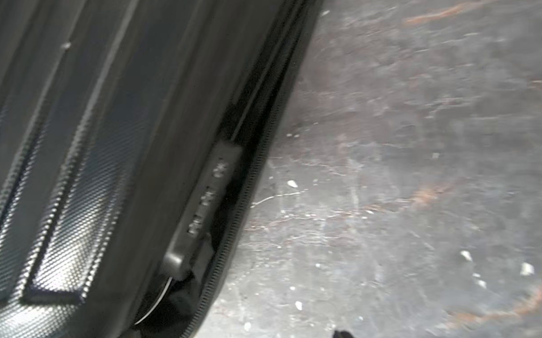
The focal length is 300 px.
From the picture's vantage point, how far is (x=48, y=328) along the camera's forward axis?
0.342 ft

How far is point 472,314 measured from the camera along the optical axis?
0.274m

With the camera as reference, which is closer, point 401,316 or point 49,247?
point 49,247

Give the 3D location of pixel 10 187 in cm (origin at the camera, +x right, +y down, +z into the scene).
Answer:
(-10.3, 0.7, 10.9)

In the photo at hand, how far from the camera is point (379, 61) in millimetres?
318

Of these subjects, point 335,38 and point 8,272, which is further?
point 335,38

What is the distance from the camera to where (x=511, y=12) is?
0.324m

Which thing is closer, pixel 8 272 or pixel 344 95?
pixel 8 272

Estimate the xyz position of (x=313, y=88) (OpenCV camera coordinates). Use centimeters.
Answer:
(4.1, -7.7, 31.4)

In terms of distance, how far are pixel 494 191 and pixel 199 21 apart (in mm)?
294

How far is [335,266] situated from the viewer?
283 mm

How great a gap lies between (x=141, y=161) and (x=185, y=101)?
0.031m

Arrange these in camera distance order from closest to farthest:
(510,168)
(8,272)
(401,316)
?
(8,272), (401,316), (510,168)

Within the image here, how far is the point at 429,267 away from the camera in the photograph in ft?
0.923

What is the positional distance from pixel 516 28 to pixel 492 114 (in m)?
0.088

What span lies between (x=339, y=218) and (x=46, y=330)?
9.35 inches

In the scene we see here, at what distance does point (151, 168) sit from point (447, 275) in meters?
0.273

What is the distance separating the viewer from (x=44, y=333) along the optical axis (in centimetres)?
10.4

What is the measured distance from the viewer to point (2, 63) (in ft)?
0.389

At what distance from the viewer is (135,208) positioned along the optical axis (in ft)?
0.385

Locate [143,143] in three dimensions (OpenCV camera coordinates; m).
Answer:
(-0.052, -0.009, 0.117)

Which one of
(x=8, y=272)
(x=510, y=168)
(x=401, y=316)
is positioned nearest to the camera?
(x=8, y=272)

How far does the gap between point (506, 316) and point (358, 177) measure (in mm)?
161
